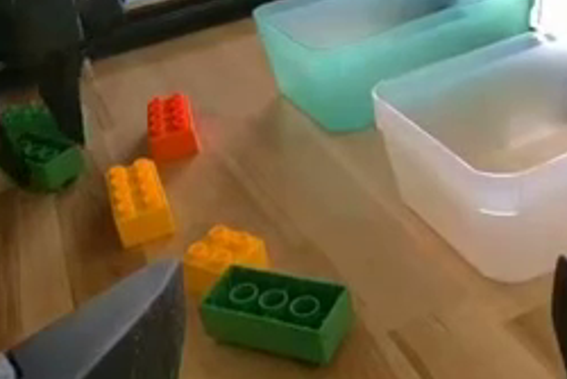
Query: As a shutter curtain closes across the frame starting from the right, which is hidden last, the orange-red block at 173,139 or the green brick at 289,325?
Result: the orange-red block
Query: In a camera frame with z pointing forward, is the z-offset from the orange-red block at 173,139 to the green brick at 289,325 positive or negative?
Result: negative
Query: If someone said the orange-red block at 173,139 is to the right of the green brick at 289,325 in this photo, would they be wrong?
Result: yes
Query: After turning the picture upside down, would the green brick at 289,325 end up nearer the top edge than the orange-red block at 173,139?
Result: yes
